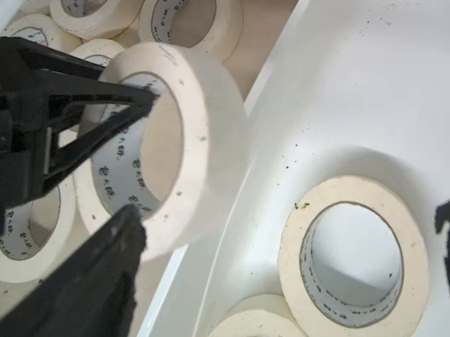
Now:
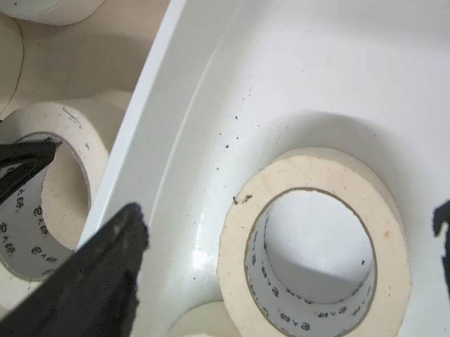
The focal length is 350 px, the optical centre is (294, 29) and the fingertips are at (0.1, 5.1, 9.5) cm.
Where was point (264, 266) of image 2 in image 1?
[311, 267]
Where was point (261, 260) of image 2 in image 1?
[309, 261]
